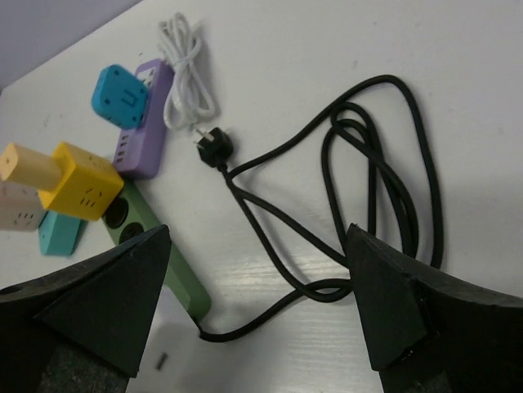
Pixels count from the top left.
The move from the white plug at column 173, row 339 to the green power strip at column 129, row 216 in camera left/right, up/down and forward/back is 3.5 inches left, 2.8 inches up and 5.6 inches forward.
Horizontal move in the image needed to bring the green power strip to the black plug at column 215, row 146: right.
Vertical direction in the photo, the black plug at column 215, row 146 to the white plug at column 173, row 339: down.
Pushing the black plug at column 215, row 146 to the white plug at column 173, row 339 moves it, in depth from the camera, closer
